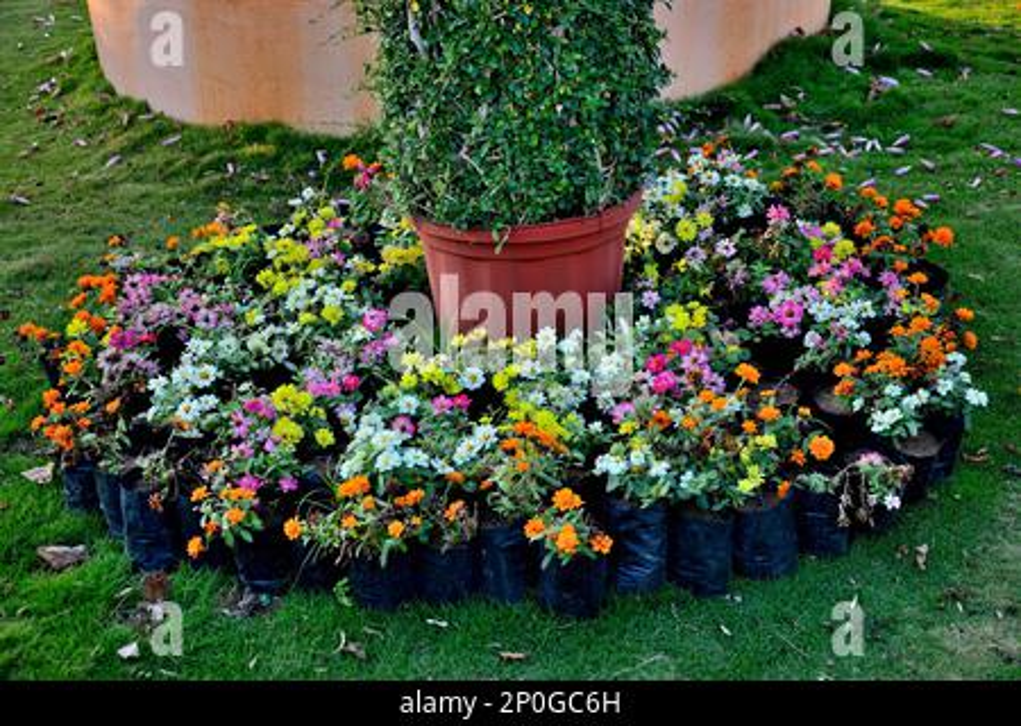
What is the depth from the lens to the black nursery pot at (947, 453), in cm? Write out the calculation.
Opposite edges: (944, 416), (945, 478)
True size parallel to the image plane ≈ 23.5 cm
Size in the image = sqrt((945 - 944)^2 + (478 - 416)^2) = 62 px
Focal length ≈ 1110 px
Distance = focal length * true size / size in the image = 1110 * 23.5 / 62 = 420.7 cm
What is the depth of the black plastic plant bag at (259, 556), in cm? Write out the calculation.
Opposite edges: (268, 526), (268, 593)
True size parallel to the image plane ≈ 22.8 cm
Size in the image = 593 - 526 = 67 px
Distance = focal length * true size / size in the image = 1110 * 22.8 / 67 = 377.7 cm
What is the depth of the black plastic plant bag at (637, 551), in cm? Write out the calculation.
Opposite edges: (628, 502), (630, 594)
True size parallel to the image plane ≈ 30.5 cm
Size in the image = sqrt((630 - 628)^2 + (594 - 502)^2) = 92 px
Distance = focal length * true size / size in the image = 1110 * 30.5 / 92 = 368.0 cm
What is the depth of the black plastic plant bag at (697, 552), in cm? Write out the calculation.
Opposite edges: (701, 510), (701, 596)
True size parallel to the image plane ≈ 28.2 cm
Size in the image = 596 - 510 = 86 px
Distance = focal length * true size / size in the image = 1110 * 28.2 / 86 = 364.0 cm
